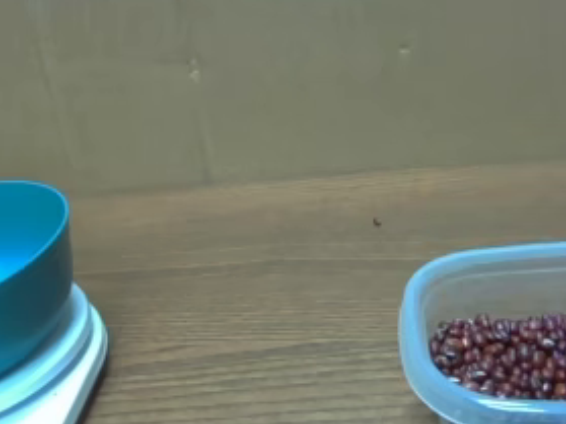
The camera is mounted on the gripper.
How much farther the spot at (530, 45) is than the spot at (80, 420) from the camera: 19.1 centimeters.
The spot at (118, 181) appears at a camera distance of 66.4 centimeters.
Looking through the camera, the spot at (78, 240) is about 57.8 centimeters away.
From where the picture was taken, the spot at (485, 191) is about 56.1 centimeters away.
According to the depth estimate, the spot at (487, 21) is 55.8 centimeters from the camera.
